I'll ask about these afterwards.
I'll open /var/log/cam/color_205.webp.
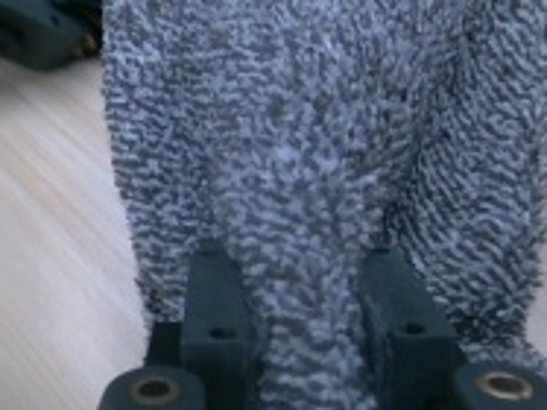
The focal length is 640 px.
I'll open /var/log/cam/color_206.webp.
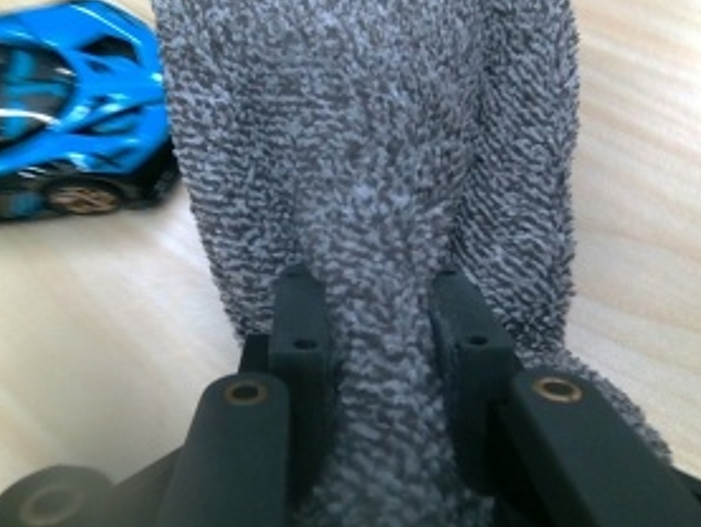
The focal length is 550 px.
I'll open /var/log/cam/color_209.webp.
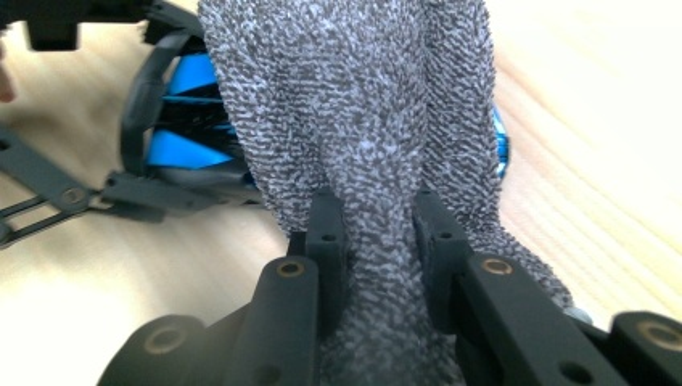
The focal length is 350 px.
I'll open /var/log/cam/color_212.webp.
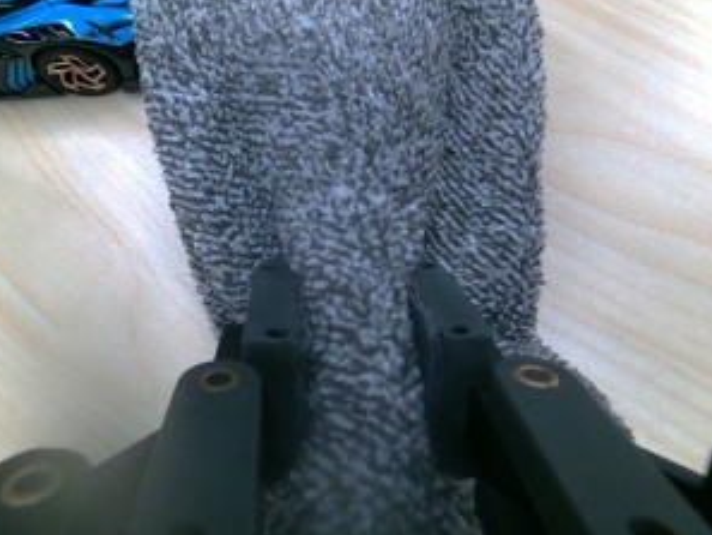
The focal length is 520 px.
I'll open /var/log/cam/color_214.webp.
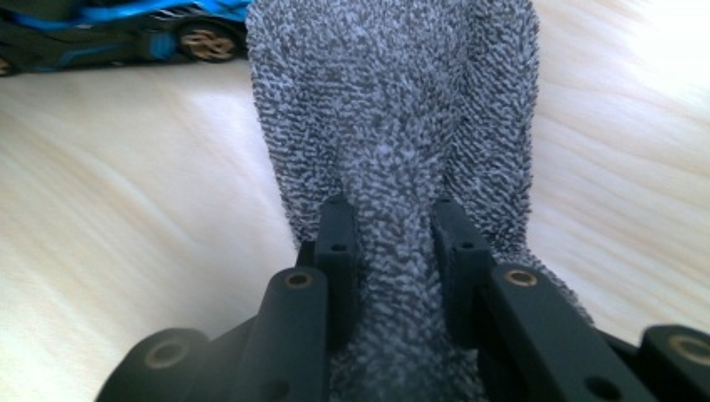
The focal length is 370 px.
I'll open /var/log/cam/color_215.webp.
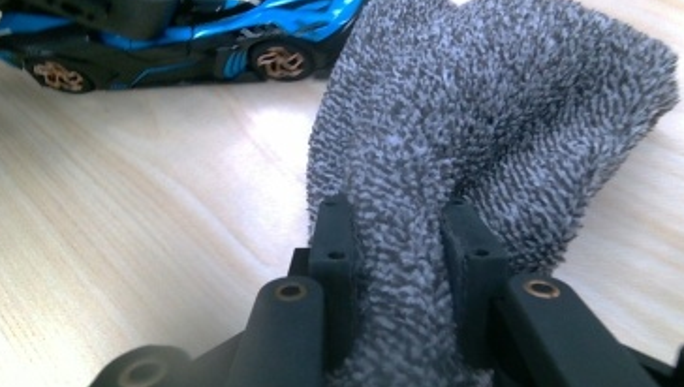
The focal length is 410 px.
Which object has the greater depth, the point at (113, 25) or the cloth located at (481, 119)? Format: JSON {"value": "point at (113, 25)"}
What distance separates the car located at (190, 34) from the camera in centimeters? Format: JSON {"value_cm": 14.7}
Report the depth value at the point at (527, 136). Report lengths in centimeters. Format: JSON {"value_cm": 9.9}
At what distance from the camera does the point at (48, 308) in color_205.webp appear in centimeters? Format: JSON {"value_cm": 16.5}
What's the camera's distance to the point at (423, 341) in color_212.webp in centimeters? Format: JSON {"value_cm": 8.2}
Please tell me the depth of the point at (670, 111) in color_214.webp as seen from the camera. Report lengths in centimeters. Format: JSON {"value_cm": 13.1}
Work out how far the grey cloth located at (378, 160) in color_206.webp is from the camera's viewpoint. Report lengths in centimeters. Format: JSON {"value_cm": 9.7}
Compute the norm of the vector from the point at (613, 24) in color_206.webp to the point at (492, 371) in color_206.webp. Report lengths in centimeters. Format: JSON {"value_cm": 16.7}
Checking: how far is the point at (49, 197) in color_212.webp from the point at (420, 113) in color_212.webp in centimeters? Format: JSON {"value_cm": 11.3}
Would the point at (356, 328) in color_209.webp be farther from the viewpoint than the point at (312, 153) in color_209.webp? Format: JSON {"value": false}
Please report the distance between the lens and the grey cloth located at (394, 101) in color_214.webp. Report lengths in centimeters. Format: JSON {"value_cm": 9.4}
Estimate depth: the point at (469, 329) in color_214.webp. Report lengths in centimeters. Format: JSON {"value_cm": 7.7}
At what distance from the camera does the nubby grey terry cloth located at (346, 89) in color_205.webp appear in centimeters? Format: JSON {"value_cm": 10.8}
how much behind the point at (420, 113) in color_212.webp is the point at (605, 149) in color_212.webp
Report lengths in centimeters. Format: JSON {"value_cm": 5.8}
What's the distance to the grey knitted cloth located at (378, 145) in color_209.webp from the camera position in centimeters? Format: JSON {"value_cm": 9.3}
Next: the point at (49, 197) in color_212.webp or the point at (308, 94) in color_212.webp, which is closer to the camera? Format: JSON {"value": "point at (308, 94) in color_212.webp"}
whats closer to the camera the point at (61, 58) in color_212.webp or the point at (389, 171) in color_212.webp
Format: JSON {"value": "point at (389, 171) in color_212.webp"}
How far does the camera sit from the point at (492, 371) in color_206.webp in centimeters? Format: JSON {"value_cm": 7.6}
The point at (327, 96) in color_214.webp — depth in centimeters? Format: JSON {"value_cm": 9.5}
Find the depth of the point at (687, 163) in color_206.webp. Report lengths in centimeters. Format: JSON {"value_cm": 17.5}
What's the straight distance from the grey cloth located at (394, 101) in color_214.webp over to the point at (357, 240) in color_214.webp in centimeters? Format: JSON {"value_cm": 3.7}
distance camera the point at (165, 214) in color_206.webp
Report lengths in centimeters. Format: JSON {"value_cm": 17.0}
